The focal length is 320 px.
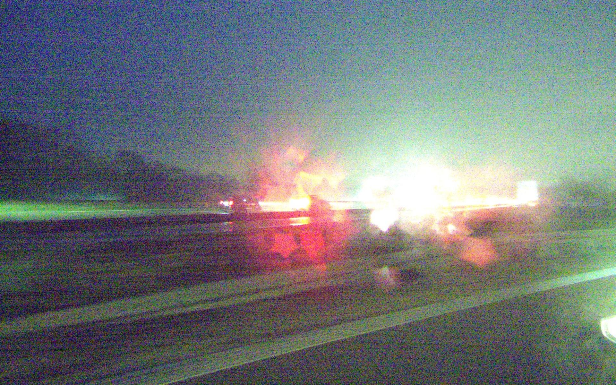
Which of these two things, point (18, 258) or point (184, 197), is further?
point (184, 197)

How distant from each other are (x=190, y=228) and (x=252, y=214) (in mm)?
2539

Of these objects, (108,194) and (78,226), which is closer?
(78,226)

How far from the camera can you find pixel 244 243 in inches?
374

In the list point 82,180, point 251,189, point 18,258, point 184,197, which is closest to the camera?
point 18,258

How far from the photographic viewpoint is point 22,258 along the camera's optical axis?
679 cm

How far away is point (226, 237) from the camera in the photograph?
10.3m

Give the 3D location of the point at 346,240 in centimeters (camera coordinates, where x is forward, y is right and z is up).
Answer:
(1082, 122, -150)

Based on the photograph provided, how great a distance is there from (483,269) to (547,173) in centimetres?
9161

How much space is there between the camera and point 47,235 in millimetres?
7829

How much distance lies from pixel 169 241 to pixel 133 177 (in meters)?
52.8

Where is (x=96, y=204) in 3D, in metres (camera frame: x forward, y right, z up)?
(24.98, -16.92, -0.72)

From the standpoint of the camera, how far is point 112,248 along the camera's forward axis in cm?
806

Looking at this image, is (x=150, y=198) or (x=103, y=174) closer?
(x=150, y=198)

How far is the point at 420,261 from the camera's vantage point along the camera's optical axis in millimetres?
5337

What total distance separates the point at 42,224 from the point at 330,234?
855 cm

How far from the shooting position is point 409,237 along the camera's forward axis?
38.2ft

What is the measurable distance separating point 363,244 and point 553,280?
5.10 m

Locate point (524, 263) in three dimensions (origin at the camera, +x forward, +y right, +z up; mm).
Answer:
(6743, 4574, -1407)

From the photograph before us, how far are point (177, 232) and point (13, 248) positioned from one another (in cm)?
427

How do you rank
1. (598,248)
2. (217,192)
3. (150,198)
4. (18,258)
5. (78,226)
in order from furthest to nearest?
(150,198) > (217,192) > (598,248) > (78,226) > (18,258)

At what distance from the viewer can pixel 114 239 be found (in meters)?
9.32

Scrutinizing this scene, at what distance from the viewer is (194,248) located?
27.3 feet
